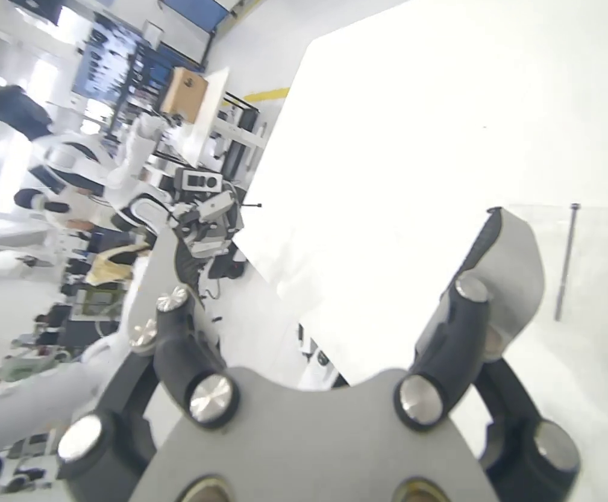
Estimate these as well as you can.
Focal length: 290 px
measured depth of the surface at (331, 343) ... 42.3 cm
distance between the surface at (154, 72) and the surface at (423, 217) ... 464.7 cm
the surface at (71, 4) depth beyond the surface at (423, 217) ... 329.8 cm
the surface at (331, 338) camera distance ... 42.4 cm
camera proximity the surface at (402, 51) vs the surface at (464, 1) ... the surface at (464, 1)
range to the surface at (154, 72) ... 359.9 cm
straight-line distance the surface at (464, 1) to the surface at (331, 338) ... 52.4 cm
